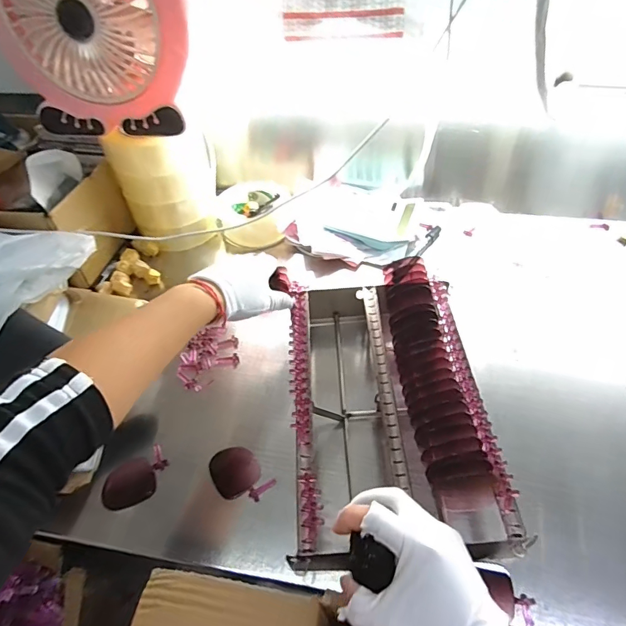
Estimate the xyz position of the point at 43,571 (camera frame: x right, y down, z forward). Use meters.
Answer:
(-0.282, 0.270, 0.453)

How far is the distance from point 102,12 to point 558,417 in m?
0.698

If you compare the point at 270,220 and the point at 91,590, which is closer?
the point at 91,590

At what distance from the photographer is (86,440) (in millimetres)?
286

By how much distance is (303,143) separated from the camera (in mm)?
797

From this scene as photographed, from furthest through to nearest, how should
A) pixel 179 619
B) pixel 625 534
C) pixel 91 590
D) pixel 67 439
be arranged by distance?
pixel 91 590
pixel 625 534
pixel 179 619
pixel 67 439

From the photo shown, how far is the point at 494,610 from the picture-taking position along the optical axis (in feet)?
0.963

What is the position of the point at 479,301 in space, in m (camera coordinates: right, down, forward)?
(0.238, -0.017, 0.610)

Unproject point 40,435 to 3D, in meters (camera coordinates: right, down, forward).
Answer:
(-0.159, 0.072, 0.254)

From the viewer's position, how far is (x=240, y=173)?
81.3 centimetres

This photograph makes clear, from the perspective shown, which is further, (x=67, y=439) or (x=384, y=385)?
(x=384, y=385)

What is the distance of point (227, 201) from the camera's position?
722 mm

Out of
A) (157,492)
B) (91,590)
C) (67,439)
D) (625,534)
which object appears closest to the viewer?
(67,439)

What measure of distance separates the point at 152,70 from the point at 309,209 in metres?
0.285

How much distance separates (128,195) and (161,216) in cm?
5.7

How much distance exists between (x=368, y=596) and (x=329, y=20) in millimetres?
651

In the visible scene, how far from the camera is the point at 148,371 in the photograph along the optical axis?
338mm

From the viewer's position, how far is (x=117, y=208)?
68.3cm

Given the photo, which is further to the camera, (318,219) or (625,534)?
(318,219)

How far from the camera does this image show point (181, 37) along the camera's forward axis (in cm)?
51.3

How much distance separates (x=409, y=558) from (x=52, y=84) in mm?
668

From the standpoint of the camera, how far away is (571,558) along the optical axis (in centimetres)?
38.0

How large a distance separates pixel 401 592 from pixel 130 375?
244 mm
